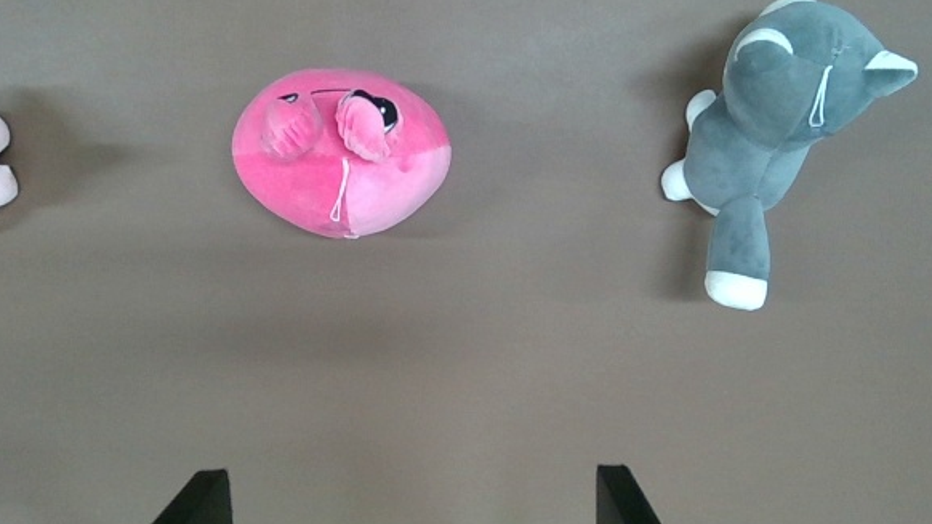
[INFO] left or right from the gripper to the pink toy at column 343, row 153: Left.
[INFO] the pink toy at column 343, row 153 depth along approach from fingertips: 32.8 centimeters.
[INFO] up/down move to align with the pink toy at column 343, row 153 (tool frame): Up 9.9 centimeters.
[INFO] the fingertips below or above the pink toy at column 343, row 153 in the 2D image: Below.
